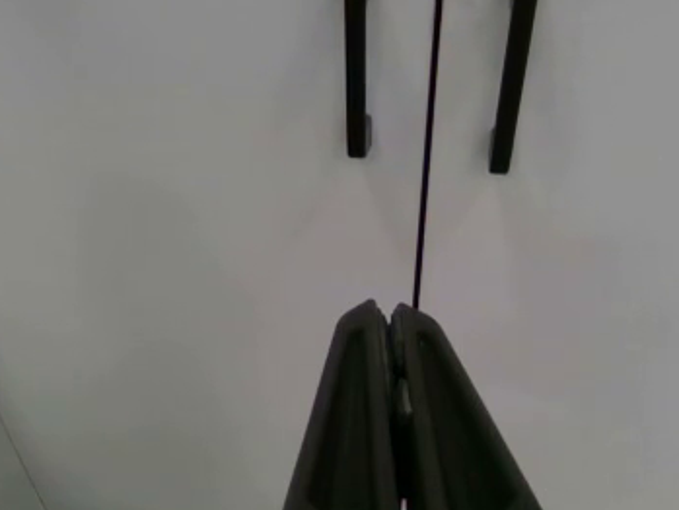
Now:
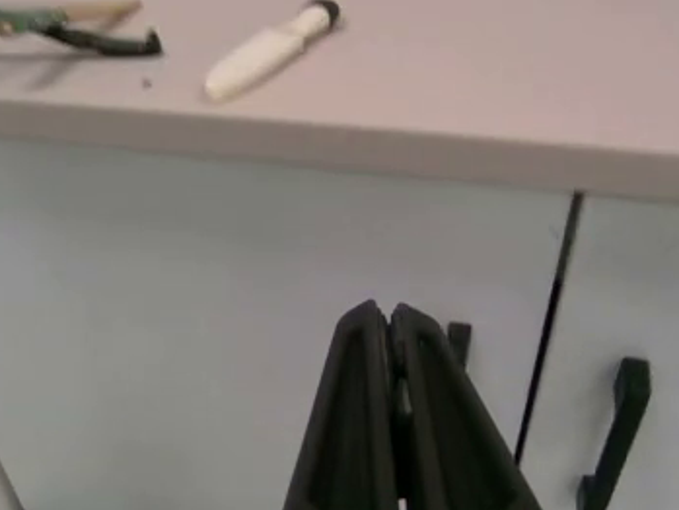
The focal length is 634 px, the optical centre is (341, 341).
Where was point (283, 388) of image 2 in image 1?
[192, 72]
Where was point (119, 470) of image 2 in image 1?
[40, 228]
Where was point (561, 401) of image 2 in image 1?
[458, 34]
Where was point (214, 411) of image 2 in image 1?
[128, 120]
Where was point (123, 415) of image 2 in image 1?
[37, 148]
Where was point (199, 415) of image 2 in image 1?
[113, 130]
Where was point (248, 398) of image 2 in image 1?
[159, 93]
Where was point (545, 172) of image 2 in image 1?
out of view
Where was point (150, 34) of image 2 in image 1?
out of view
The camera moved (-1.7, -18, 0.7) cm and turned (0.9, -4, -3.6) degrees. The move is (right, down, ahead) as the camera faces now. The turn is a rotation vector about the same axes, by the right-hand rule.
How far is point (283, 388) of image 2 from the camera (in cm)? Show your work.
In image 1: (192, 72)
Lens distortion: small
Corrected for the turn = (192, 72) rotated by (-0.9, 4, 3.6) degrees = (255, 80)
Parallax in y = 80 - 388 = -308 px
Pixels from centre = 80 - 341 = -261 px
Depth = (focal length × move down - pixels from centre × move ahead) / parallax = (634 × (-18) - (-261) × 0.7) / (-308) = (-11412 - (-182.7)) / (-308) = -11229.3 / (-308) = 36.5 cm
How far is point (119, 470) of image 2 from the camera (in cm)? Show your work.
In image 1: (40, 228)
Lens distortion: small
Corrected for the turn = (40, 228) rotated by (-0.9, 4, 3.6) degrees = (100, 225)
Parallax in y = 225 - 470 = -245 px
Pixels from centre = 225 - 341 = -116 px
Depth = (focal length × move down - pixels from centre × move ahead) / parallax = (634 × (-18) - (-116) × 0.7) / (-245) = (-11412 - (-81.2)) / (-245) = -11330.8 / (-245) = 46.2 cm
